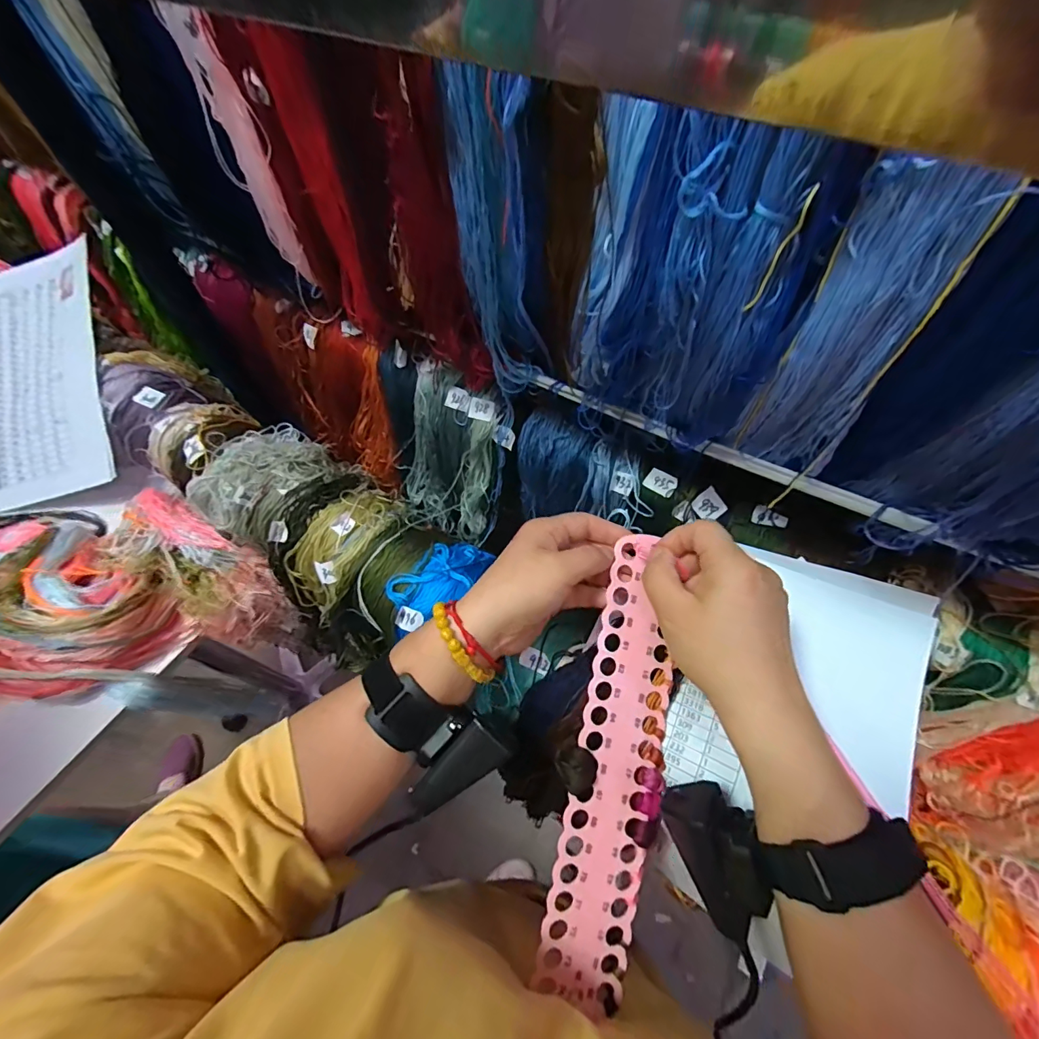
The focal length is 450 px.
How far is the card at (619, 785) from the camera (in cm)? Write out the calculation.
Edges: (656, 539), (567, 1001)
True size ~ 30.3 cm
Apparent size = sqrt((656 - 567)**2 + (1001 - 539)**2) = 470 px
Distance from the camera = focal length * true size / apparent size = 450 * 30.3 / 470 = 29.0 cm
